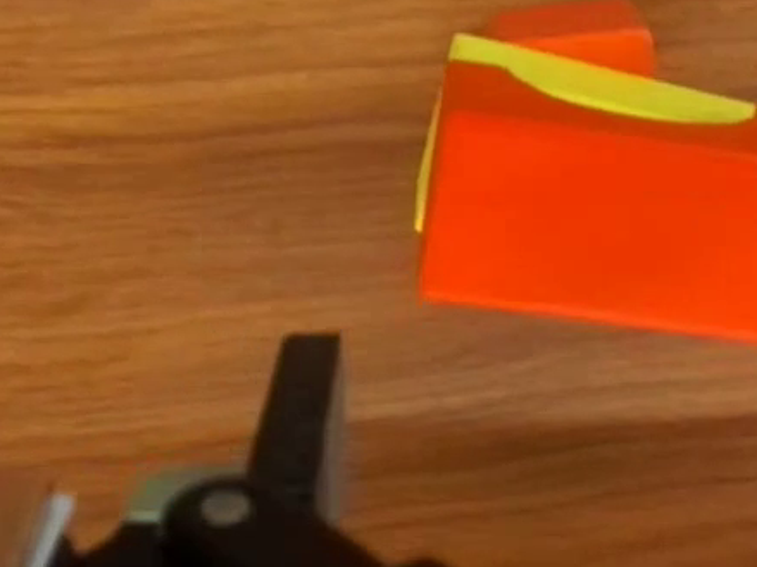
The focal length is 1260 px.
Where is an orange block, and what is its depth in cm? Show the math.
Position in the image: (635, 221)
Edges: (626, 325), (656, 119)
Size in pixels = √((656 − 626)² + (325 − 119)²) = 208 px
True size ≈ 2.9 cm
Depth = focal length × true size / size in pixels = 1260 × 2.9 / 208 = 17.6 cm
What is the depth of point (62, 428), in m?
0.292
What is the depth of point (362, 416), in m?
0.289
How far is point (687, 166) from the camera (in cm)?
17.0
